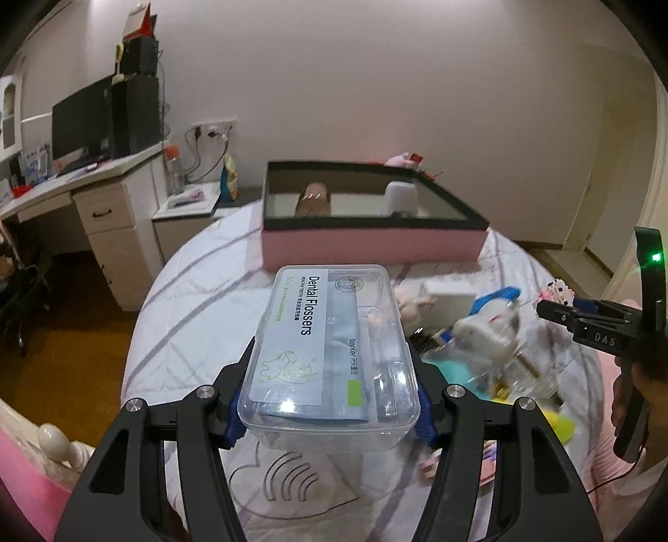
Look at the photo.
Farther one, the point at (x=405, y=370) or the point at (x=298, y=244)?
The point at (x=298, y=244)
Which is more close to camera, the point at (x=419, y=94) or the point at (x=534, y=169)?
The point at (x=419, y=94)
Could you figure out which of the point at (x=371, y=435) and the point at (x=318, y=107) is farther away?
The point at (x=318, y=107)
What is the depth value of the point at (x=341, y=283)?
125 millimeters
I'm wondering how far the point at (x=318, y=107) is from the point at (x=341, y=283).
1321 millimeters
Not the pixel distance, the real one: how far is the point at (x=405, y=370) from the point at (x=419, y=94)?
1567 millimeters
